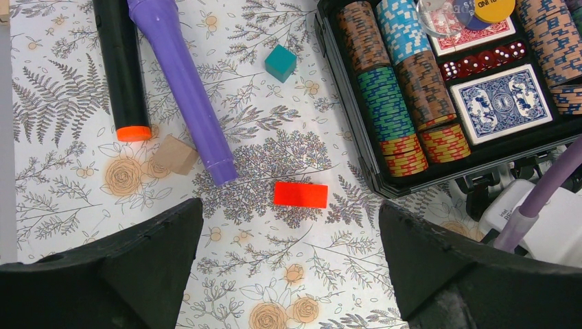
**The blue-backed card deck less wide than 0.05 m?**
no

**how big is the red block at (296, 195) lengthwise
[m]**
about 0.054 m

**How wide is the red block at (296, 195) from the gripper's point of view? [m]**
about 0.024 m

**Distance, the red block at (296, 195) to the purple cylinder at (152, 13)? [m]**
about 0.235 m

